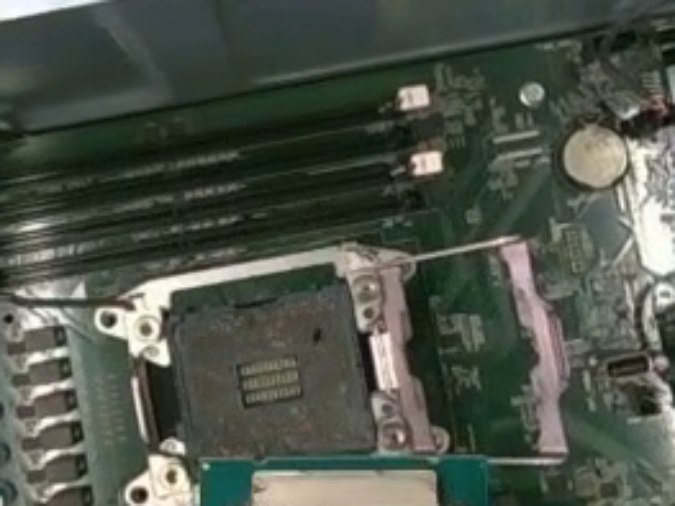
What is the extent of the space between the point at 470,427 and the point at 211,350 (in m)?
0.085

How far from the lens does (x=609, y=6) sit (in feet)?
0.973

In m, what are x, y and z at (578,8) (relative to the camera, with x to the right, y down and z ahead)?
(0.070, -0.071, 0.295)

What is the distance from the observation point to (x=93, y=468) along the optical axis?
1.051 feet

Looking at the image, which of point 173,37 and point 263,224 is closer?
point 173,37

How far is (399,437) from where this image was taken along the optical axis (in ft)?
1.037

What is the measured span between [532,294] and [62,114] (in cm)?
15.8

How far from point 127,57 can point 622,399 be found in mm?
185

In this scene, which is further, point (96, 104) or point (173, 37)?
point (96, 104)

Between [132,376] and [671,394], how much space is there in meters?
0.169

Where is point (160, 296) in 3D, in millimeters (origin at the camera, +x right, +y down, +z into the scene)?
(-56, 14, 322)

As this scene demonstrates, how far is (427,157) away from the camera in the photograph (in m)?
0.309

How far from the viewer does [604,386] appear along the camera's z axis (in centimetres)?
32.7

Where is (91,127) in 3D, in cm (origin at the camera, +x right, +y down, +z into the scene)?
(-7.9, -4.1, 32.3)

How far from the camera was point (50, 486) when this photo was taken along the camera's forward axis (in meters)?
0.320

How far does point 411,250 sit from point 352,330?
32mm

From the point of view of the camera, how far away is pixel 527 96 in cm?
32.8

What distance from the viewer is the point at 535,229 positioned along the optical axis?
1.074 feet

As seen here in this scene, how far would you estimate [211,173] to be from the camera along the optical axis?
1.059ft

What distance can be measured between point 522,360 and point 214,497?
0.604 feet
